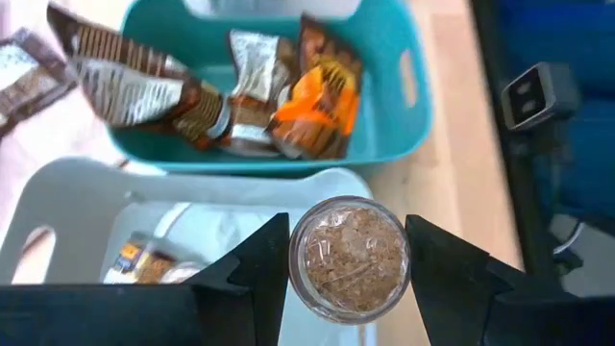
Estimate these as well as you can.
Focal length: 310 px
Is the spot at pixel column 374, row 238 or is the spot at pixel column 547, row 153 the farther one from the camera?
spot at pixel column 547, row 153
Could you check which is nearer to the camera, the spot at pixel column 211, row 56 or the spot at pixel column 126, row 178?
spot at pixel column 126, row 178
Tell me the distance between the camera and the spot at pixel column 343, row 43. In millimeters, please. Roughly is fine. Number only.
266
So how far away from us is the spot at pixel column 134, row 23 in this picture, in millimeters? Roughly is fine. Number only.
216
Checking: how far is the spot at pixel column 463, row 153 from my camera right now, in millimeters? Roughly is fine. Number only.
290
